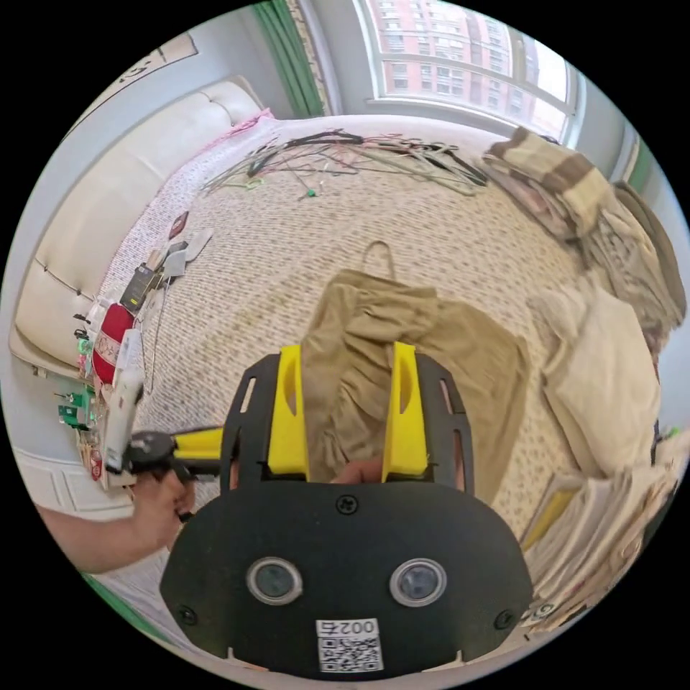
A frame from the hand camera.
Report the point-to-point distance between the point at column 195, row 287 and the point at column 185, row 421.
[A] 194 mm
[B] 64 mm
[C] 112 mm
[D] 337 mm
[D]
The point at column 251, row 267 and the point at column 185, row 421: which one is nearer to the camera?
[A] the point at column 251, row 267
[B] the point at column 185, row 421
[B]
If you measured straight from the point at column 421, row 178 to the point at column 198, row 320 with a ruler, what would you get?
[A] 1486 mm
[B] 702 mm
[B]
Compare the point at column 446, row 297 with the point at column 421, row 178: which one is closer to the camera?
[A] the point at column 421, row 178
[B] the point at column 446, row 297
[B]
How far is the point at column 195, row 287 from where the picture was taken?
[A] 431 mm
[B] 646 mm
[A]
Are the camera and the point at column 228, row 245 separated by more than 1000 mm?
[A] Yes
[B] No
[B]
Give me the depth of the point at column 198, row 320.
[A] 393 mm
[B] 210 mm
[A]
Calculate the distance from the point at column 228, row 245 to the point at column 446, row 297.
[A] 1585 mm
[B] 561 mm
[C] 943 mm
[B]
